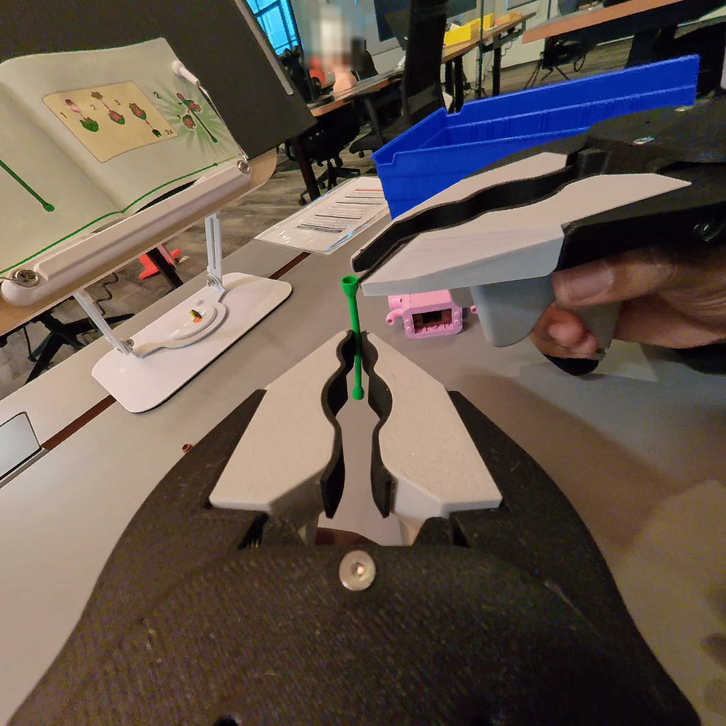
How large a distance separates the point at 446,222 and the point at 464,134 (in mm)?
454

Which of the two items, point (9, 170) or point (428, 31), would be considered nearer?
point (9, 170)

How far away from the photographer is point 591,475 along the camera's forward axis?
0.166 m

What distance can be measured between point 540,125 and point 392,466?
52.7 centimetres

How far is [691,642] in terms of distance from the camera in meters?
0.118

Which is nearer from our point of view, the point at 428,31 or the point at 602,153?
the point at 602,153

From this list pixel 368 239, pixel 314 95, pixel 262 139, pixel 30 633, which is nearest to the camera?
pixel 30 633

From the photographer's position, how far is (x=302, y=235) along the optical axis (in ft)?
1.699

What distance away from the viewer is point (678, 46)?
4.318 ft

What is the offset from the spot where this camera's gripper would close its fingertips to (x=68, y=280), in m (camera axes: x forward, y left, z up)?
(0.055, 0.201, 0.042)

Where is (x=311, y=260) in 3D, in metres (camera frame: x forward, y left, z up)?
(0.440, 0.075, 0.148)

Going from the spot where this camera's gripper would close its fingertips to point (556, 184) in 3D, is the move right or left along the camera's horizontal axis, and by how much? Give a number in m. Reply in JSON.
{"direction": "right", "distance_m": 0.077}

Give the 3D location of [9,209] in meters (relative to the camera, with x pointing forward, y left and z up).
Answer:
(0.193, 0.225, 0.097)

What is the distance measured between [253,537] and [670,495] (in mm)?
199

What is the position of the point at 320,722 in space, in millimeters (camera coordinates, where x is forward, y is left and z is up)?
(37, 5, -43)

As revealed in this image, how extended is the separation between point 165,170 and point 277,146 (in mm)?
130

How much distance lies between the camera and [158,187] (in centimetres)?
24.6

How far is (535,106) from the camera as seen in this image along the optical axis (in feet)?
1.313

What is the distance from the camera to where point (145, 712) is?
1.46 inches

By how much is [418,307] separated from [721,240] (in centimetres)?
17.1

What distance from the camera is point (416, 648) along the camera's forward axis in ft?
0.138

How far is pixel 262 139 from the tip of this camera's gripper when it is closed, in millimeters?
290

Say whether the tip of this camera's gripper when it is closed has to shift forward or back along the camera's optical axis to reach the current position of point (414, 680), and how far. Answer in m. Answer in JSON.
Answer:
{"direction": "back", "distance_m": 0.113}

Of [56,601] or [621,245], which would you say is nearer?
[621,245]

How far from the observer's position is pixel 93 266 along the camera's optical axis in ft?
0.715

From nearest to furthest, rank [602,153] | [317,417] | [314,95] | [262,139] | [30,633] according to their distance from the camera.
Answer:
[317,417], [602,153], [30,633], [262,139], [314,95]

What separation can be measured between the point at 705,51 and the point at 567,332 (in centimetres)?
209.4
